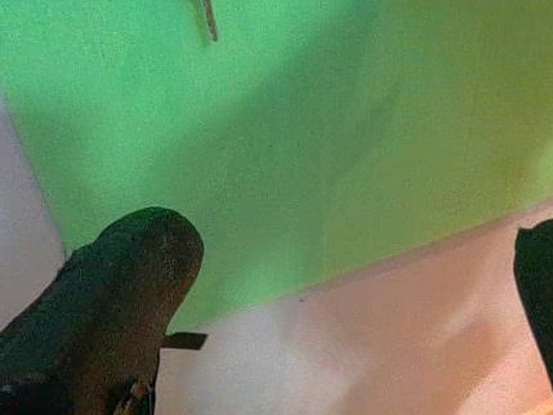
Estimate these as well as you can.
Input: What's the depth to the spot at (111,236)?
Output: 86 millimetres
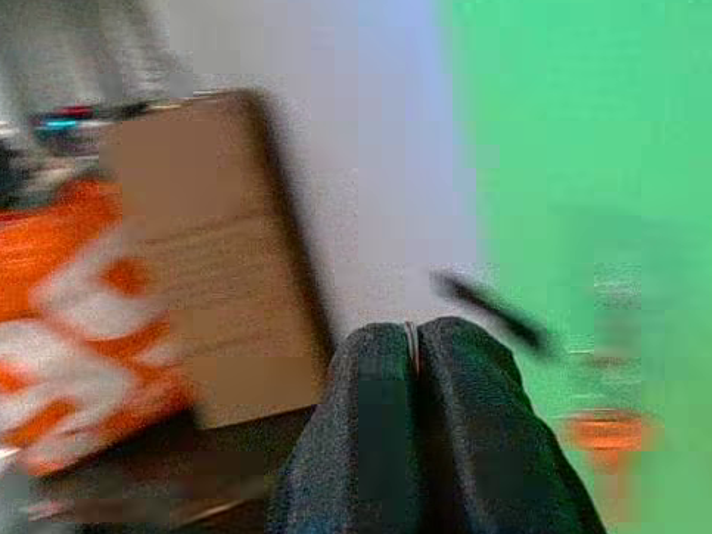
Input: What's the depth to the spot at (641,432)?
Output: 198 millimetres
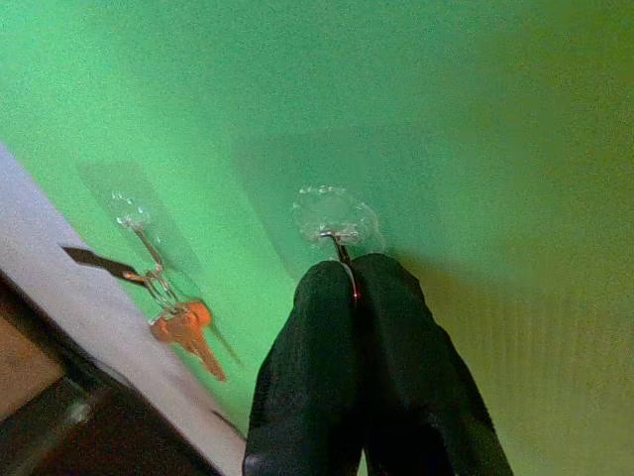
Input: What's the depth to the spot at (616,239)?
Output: 67 millimetres
